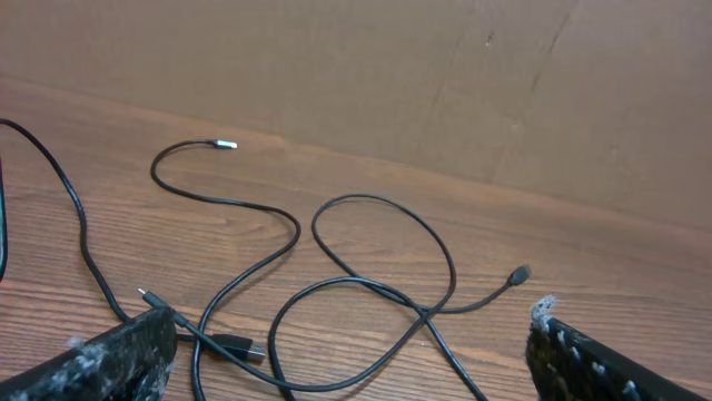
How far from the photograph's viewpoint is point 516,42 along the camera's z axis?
543 mm

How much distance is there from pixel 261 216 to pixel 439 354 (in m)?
0.23

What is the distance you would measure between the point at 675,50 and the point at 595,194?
25.7cm

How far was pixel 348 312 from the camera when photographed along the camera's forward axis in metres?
0.32

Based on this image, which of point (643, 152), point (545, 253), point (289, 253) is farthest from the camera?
point (643, 152)

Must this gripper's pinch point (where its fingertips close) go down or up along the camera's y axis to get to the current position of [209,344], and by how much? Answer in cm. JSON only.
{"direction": "down", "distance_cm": 6.5}

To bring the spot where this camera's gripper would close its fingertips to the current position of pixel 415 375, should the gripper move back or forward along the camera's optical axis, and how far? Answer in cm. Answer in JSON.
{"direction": "forward", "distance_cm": 18.5}

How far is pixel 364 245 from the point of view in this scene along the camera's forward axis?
406 millimetres

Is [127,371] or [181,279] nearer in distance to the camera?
[127,371]

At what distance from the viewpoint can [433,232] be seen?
461mm

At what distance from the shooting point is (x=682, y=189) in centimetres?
67.9

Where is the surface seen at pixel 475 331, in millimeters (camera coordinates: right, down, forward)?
(110, 121, 335)

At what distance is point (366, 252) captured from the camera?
39.7 centimetres

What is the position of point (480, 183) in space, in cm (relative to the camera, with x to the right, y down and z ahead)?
(21.8, -3.2, 64.1)

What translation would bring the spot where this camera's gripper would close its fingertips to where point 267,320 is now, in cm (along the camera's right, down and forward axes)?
(-7.1, 6.2, 19.5)

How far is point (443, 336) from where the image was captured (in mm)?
320

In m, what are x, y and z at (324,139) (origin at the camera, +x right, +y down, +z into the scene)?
(-0.056, -0.104, 0.614)

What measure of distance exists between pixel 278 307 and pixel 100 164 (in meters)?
0.29

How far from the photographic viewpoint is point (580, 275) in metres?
0.46

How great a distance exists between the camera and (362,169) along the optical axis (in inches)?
22.58

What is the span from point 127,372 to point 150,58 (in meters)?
0.59

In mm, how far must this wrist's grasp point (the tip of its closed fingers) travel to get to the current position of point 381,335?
225

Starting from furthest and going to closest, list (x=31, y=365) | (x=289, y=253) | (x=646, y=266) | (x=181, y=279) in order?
(x=646, y=266)
(x=289, y=253)
(x=181, y=279)
(x=31, y=365)

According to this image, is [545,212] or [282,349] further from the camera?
[545,212]

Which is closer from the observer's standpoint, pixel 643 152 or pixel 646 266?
pixel 646 266

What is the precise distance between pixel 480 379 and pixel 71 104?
2.100 ft

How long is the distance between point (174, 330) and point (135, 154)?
434 millimetres
